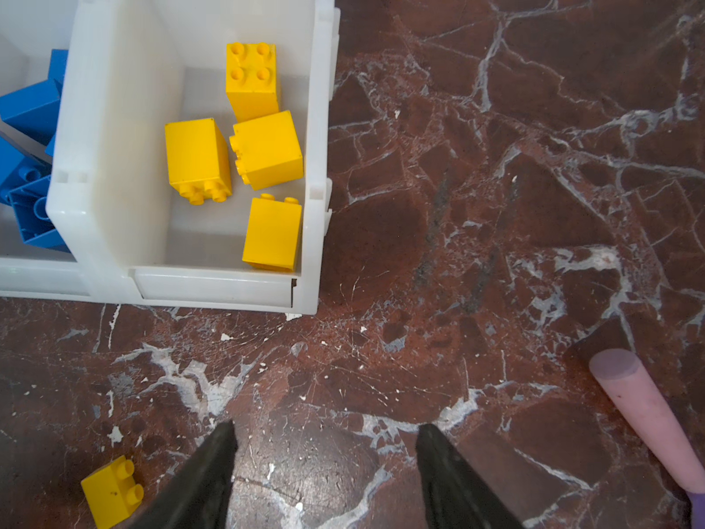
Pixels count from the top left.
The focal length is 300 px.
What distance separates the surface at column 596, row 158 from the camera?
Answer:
Approximately 256 mm.
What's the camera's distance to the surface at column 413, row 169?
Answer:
Approximately 237 mm.
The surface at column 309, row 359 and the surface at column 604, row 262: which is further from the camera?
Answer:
The surface at column 604, row 262.
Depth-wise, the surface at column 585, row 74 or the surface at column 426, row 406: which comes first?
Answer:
The surface at column 426, row 406.
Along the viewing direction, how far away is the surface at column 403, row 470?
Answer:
Approximately 210 mm.
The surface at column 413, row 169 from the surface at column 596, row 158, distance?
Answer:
Approximately 146 mm.
